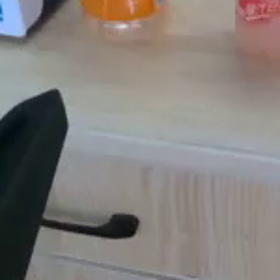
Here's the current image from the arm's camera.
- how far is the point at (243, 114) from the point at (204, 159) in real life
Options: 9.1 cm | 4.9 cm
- 4.9 cm
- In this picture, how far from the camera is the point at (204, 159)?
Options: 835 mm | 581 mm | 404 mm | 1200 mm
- 404 mm
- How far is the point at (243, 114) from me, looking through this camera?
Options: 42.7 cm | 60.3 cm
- 42.7 cm
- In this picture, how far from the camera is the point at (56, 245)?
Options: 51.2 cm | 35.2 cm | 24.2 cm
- 51.2 cm
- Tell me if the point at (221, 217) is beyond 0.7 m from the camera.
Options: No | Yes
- No
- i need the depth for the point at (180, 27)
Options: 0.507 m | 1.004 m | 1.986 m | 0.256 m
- 0.507 m
